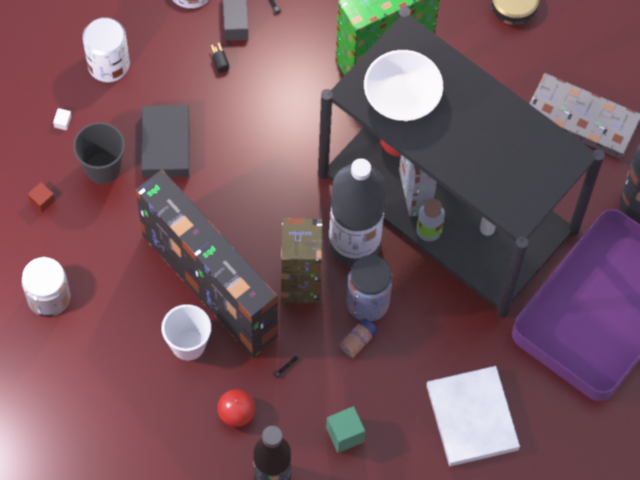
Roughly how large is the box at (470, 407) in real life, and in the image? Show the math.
Physical span ≈ 14.6 cm
Endpoints: (461, 374), (484, 457)
Span in pixels = √((484 - 461)² + (457 - 374)²) = 86 px
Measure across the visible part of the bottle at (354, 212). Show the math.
Physical span ≈ 8.5 cm
Endpoints: (331, 211), (383, 214)
Span in pixels = √((383 - 331)² + (214 - 211)²) = 52 px
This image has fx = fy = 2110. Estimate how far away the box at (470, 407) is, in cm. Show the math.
Distance from the camera = focal length · physical span / span in pixels = 2110 · 14.6 / 86 = 358.2 cm
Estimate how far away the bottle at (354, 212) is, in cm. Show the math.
Distance from the camera = focal length · physical span / span in pixels = 2110 · 8.5 / 52 = 344.9 cm
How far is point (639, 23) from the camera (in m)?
3.813
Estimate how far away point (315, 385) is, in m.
3.533
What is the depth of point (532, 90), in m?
3.756
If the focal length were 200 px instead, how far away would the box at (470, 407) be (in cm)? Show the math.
Distance from the camera = focal length · physical span / span in pixels = 200 · 14.6 / 86 = 34.0 cm
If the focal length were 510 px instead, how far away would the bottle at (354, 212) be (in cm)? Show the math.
Distance from the camera = focal length · physical span / span in pixels = 510 · 8.5 / 52 = 83.4 cm
